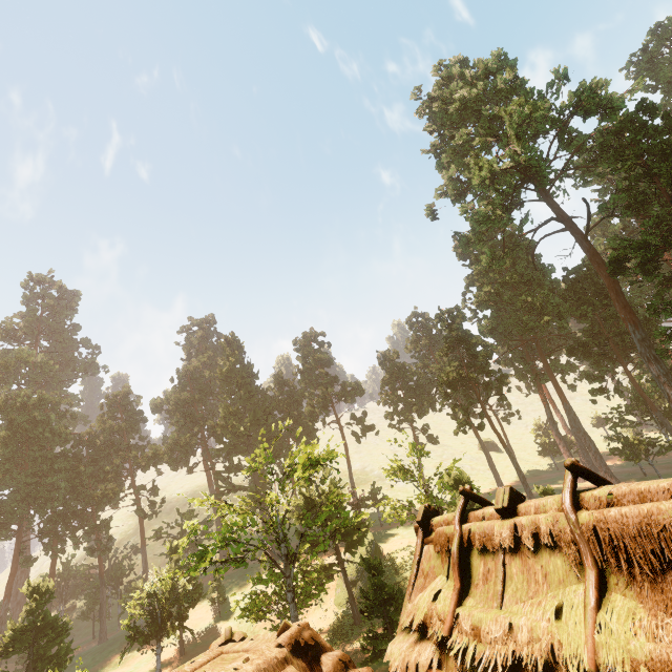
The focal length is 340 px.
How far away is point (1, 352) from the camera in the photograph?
56938mm

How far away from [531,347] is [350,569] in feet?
110

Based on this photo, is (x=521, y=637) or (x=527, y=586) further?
(x=527, y=586)

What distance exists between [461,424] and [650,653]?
37.3 metres

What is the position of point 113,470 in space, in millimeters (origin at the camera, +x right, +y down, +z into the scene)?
(-29577, 17970, 44750)

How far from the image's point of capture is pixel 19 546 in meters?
36.9

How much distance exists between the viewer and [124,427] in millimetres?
47844

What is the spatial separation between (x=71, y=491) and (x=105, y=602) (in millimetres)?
12891

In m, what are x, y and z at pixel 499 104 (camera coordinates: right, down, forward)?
(19.06, -27.02, 39.22)

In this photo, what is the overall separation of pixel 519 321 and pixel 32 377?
238 ft

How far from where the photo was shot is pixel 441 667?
178 inches

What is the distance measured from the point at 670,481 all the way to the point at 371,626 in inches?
1186

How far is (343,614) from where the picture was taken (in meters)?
29.5

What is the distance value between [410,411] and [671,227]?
34833 mm

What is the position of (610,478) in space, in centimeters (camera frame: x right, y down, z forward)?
(2927, 1516, 3581)

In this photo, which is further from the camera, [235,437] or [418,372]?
[418,372]

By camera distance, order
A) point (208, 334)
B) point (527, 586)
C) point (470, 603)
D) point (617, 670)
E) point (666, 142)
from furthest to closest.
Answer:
point (208, 334) > point (666, 142) > point (470, 603) > point (527, 586) > point (617, 670)

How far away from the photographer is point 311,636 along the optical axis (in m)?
8.06

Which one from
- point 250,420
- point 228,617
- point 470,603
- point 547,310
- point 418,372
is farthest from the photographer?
point 418,372

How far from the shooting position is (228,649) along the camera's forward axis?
8.48 meters

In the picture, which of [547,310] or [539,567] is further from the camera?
[547,310]

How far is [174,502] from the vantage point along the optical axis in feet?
251

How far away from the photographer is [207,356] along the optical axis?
6031 cm
